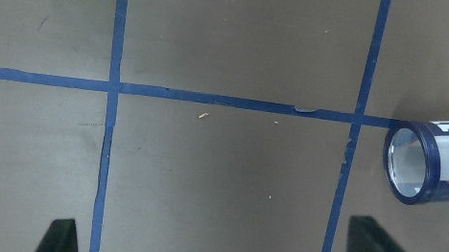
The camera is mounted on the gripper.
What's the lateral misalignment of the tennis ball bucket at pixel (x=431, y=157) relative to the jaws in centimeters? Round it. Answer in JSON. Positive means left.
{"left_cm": -20}
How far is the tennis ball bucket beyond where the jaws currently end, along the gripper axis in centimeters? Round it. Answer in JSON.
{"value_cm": 22}
